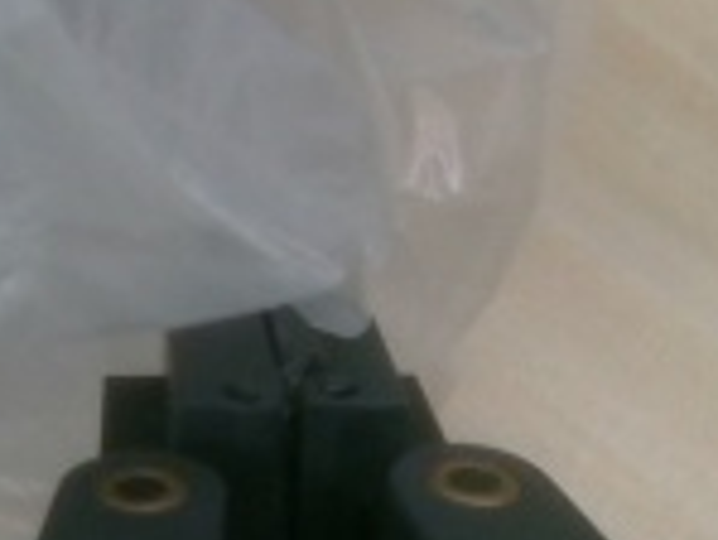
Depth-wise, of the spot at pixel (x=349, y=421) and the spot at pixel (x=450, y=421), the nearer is the spot at pixel (x=349, y=421).
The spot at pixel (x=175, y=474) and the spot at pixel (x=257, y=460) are 0.9 cm apart.
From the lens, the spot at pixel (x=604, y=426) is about 15.8 cm away.
